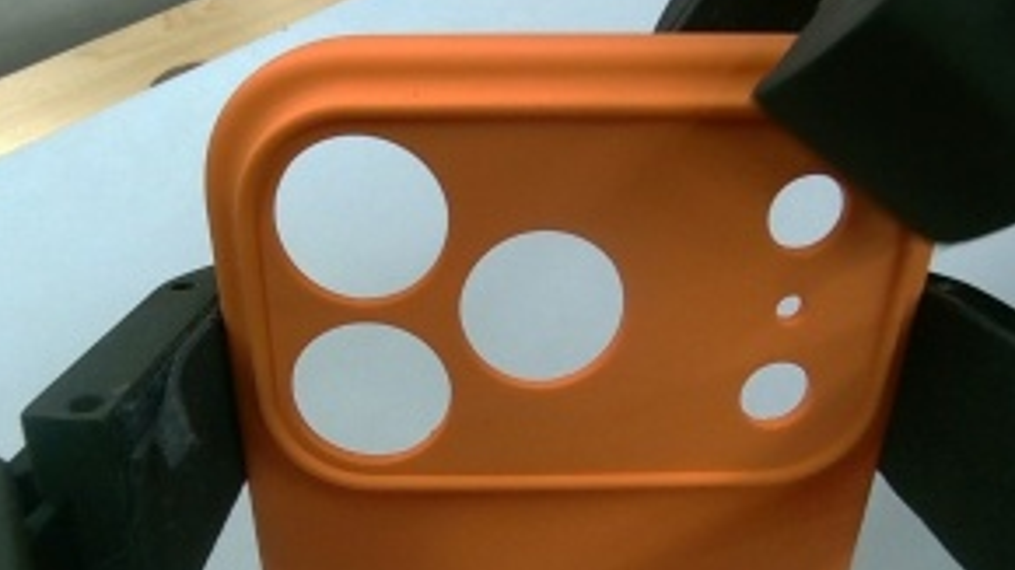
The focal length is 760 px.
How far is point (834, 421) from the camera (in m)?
0.088
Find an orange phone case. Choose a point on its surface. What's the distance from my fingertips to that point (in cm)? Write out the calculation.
Where the fingertips would meet: pixel (543, 307), depth ≈ 11.2 cm
Orange phone case: pixel (575, 561), depth ≈ 9.5 cm
Ahead = object depth − fingertip depth = 9.5 − 11.2 = -1.7 cm
Right of the fingertips ≈ 0.3 cm
Down from the fingertips ≈ 3.1 cm
Total distance = √(ahead² + right² + down²) = √((-1.7)² + 0.3² + 3.1²) = 3.5 cm
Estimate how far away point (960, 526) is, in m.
0.081
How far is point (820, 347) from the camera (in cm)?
8.5
